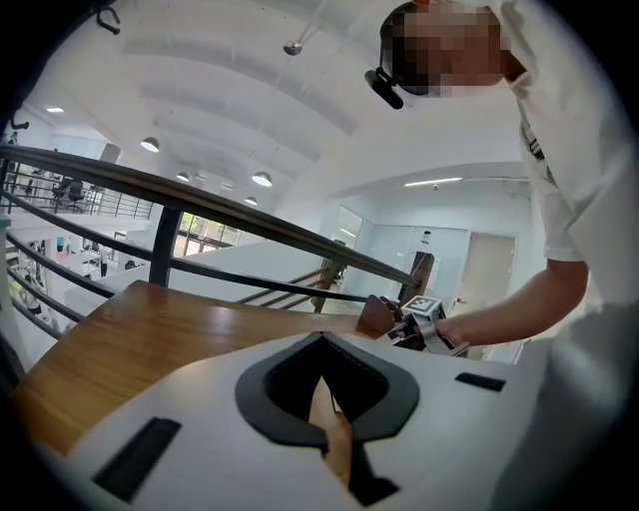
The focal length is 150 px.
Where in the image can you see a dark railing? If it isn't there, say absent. 199,205
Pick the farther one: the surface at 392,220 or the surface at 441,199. surface at 392,220
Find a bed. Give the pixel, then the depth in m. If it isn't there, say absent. absent
